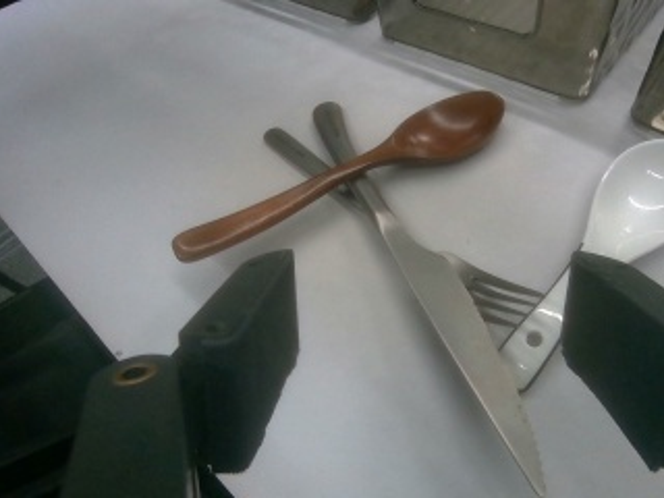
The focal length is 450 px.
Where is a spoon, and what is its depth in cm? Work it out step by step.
Pixel: (449, 129)
Opposite edges: (177, 235), (502, 109)
Apparent size = √((502 - 177)² + (235 - 109)²) = 349 px
True size ≈ 17.3 cm
Distance = focal length × true size / apparent size = 450 × 17.3 / 349 = 22.3 cm
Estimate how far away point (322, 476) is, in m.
0.165
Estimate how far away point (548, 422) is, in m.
0.165
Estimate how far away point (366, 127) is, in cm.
26.6
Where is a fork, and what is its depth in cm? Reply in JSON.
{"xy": [505, 299], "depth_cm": 19.2}
